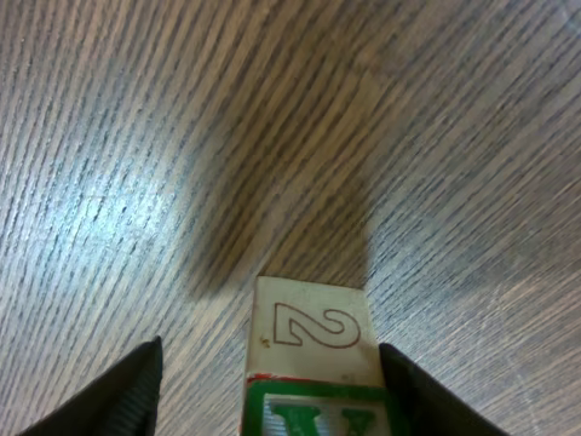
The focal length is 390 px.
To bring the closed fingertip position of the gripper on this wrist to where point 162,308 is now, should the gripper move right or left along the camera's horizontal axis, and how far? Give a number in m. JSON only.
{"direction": "left", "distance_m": 0.030}

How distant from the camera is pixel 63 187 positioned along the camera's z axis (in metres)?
0.090

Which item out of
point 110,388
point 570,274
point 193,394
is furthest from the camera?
point 193,394

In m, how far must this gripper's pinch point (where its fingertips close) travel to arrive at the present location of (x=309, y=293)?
0.020

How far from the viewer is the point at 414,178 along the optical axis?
0.088 meters

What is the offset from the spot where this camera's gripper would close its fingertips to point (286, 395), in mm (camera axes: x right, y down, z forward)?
(5, 0, -17)

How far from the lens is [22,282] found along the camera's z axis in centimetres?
10.6

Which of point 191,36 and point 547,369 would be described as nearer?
point 191,36

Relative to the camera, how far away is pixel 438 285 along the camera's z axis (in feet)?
0.341

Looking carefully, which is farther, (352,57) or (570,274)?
(570,274)

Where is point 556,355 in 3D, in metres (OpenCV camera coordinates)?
(0.076, 0.040, 0.117)

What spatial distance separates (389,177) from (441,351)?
60 millimetres

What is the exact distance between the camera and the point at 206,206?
9.2 centimetres

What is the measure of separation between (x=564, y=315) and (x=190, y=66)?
0.113 m

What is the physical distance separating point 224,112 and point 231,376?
84 millimetres

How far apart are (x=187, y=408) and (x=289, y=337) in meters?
0.070

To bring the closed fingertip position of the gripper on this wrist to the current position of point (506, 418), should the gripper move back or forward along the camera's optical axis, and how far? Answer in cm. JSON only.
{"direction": "forward", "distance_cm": 3.8}

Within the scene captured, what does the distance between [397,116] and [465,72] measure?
0.048 ft

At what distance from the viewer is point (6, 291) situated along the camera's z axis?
107 mm

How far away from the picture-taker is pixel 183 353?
0.119 m

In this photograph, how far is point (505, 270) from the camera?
3.99 inches

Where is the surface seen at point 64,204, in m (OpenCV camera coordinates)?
(-0.055, -0.003, 0.092)

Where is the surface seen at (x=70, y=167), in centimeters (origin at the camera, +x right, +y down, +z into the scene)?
(-5.1, -1.2, 8.7)

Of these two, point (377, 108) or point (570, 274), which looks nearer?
point (377, 108)

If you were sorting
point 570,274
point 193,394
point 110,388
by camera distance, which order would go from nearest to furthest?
point 110,388 → point 570,274 → point 193,394

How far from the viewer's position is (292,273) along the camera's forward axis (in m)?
0.102

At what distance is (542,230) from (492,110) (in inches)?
1.34
